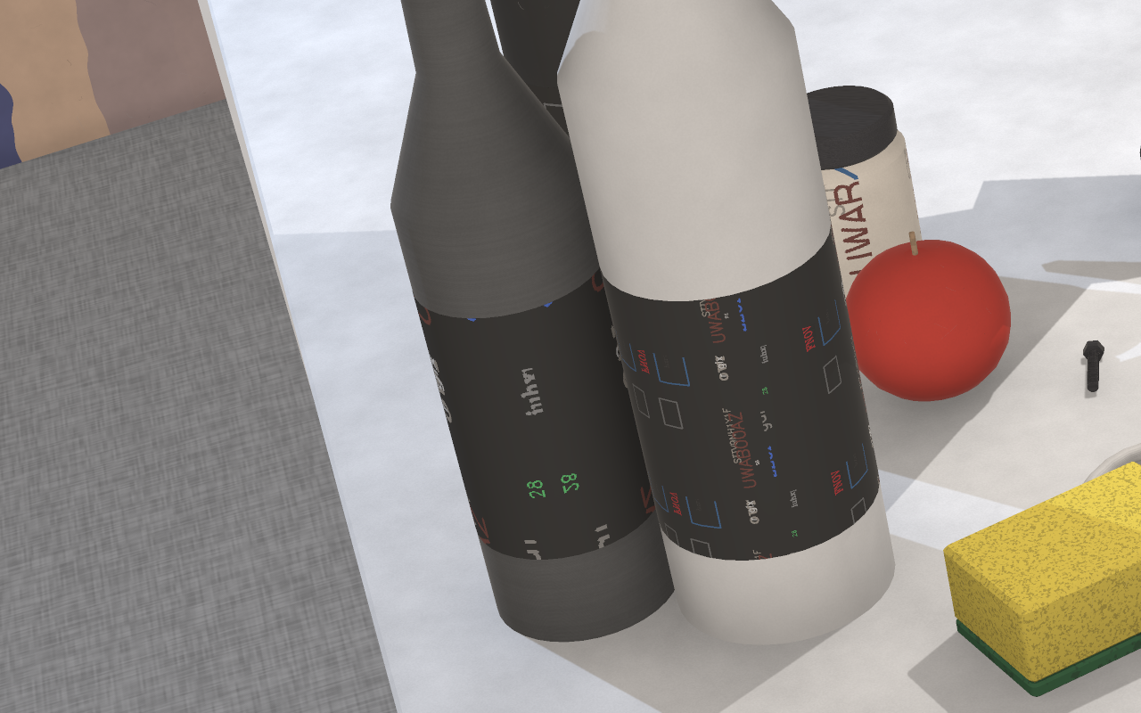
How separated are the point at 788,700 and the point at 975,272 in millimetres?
230

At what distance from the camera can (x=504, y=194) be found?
1.133 meters

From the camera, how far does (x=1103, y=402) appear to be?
1296mm

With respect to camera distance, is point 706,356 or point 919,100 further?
point 919,100

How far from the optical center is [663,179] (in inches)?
43.21

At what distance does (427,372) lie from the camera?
4.722ft

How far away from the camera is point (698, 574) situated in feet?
3.919

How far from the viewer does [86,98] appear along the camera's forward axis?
13.276 feet

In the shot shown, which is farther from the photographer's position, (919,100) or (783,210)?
(919,100)

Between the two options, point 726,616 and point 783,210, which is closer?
point 783,210

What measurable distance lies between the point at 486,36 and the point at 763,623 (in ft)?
0.825

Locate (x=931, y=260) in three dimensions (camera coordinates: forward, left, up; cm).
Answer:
(129.7, -15.1, 4.0)

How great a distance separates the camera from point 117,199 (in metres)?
3.898

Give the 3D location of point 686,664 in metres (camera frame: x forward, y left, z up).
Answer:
(1.197, -0.045, -0.119)

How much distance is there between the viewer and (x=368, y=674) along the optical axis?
2.875 meters

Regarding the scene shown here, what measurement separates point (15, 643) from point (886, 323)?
190.6cm

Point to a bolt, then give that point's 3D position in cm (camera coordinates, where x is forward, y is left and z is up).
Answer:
[1093, 358], at (131.6, -22.2, -0.1)

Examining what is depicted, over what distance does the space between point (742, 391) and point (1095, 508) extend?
0.142m
